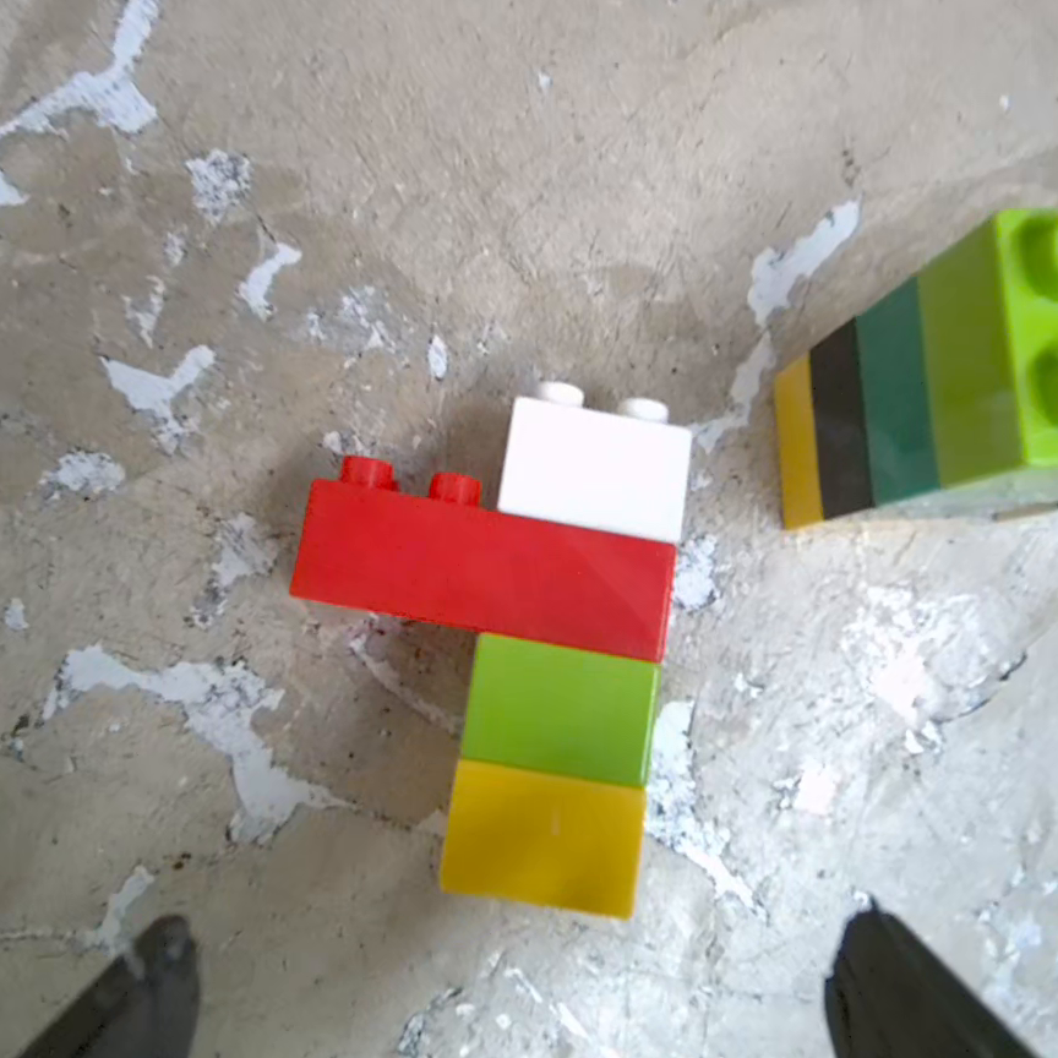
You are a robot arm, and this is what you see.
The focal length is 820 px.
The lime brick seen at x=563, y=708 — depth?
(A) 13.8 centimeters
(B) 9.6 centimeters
(A)
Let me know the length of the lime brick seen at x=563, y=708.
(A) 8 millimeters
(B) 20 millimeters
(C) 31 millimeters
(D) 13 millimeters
(C)
